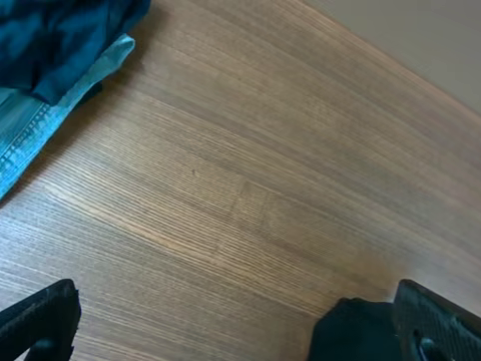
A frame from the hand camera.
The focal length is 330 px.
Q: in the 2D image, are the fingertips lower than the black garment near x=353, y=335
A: No.
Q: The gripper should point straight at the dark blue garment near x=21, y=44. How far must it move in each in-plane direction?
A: 150 millimeters left, 59 millimeters up.
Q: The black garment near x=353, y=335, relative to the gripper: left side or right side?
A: Right.
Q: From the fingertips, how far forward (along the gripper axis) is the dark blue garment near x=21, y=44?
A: 171 millimeters.
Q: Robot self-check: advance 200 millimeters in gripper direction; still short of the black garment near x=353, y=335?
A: No.
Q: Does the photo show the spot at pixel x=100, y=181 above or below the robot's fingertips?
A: Above.
